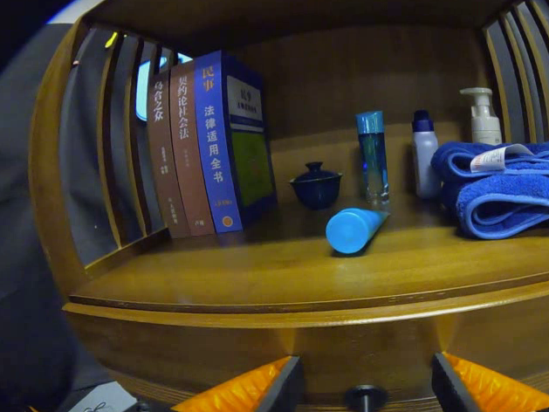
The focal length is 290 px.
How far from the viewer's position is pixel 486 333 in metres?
0.094

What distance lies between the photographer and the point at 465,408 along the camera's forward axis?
5.8cm

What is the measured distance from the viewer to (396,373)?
0.358 feet

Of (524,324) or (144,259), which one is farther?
(144,259)

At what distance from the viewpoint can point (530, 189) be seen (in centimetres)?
13.9

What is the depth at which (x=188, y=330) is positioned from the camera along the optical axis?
14.3cm

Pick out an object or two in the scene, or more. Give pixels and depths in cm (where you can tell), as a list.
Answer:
- light blue tube (353, 229): 19.6 cm
- wooden countertop (290, 275): 18.2 cm
- white bottle (424, 153)
- tall blue bottle (373, 155): 36.2 cm
- pump bottle (483, 116): 31.5 cm
- folded blue towel (530, 188): 13.9 cm

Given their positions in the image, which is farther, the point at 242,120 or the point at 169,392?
the point at 242,120

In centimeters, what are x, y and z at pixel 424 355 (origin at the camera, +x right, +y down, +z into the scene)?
(6.7, 8.2, 10.5)

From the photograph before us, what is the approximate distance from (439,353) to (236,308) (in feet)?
0.362

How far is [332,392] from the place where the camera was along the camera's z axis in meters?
0.121

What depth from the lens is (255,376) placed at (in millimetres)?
111

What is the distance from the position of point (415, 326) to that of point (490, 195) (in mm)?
121

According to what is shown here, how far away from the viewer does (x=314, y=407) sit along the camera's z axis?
12.5 cm

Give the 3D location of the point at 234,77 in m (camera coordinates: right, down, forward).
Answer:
(-0.071, -0.206, 0.366)

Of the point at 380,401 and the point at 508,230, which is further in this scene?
the point at 508,230

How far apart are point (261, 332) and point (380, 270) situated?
0.083m

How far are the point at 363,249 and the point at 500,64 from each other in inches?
18.32
